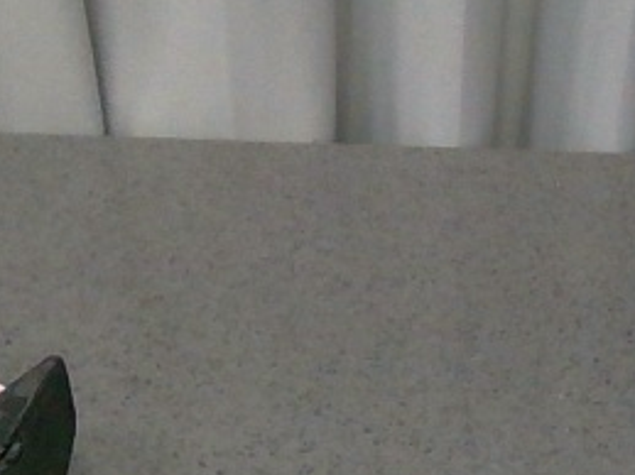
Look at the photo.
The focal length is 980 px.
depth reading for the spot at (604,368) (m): 0.514
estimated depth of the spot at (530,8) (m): 0.696
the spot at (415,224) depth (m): 0.631
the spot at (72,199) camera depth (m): 0.668
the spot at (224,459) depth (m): 0.475
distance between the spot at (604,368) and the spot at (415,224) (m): 0.166
